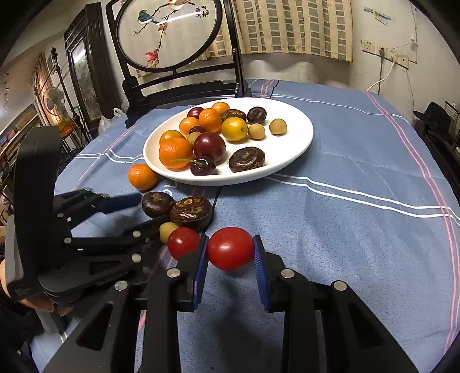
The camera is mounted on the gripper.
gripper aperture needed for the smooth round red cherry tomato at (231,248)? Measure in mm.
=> Probably around 29 mm.
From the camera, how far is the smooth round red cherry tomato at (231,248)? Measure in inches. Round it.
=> I'd estimate 4 in.
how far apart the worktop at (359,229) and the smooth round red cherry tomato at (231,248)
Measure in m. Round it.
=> I'd say 0.13 m.
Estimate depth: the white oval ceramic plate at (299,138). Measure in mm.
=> The white oval ceramic plate at (299,138) sits about 221 mm away.
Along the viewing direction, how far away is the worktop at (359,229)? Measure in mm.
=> About 138 mm from the camera.
